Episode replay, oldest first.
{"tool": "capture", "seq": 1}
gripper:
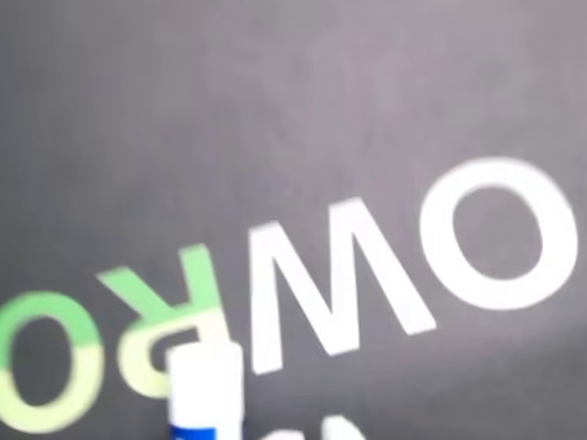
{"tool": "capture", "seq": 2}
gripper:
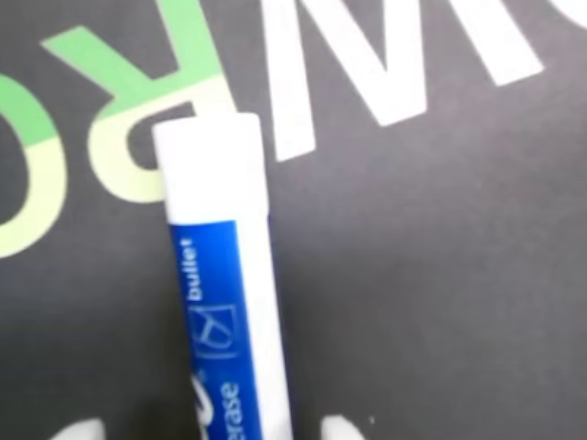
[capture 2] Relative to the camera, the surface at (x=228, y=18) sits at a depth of 9.6 cm.
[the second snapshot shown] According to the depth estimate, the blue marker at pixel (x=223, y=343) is 8.7 cm from the camera.
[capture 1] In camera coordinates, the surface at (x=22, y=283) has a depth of 15.3 cm.
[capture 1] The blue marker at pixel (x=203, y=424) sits 12.3 cm from the camera.
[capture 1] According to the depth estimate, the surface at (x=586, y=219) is 13.1 cm from the camera.
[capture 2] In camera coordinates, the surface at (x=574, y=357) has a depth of 9.8 cm.
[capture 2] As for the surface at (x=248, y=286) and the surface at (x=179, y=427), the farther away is the surface at (x=179, y=427).
